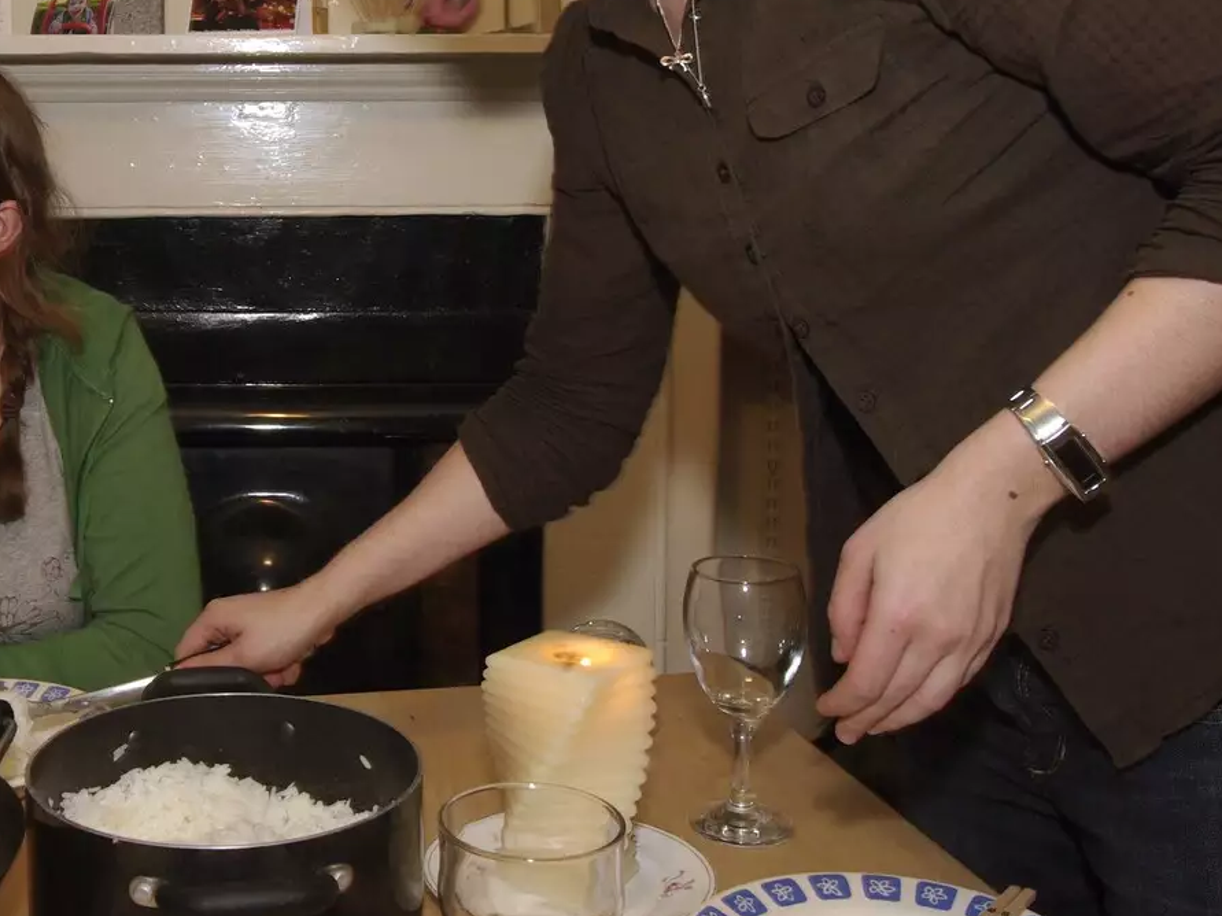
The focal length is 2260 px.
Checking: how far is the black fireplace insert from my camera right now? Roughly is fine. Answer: 3.0 m
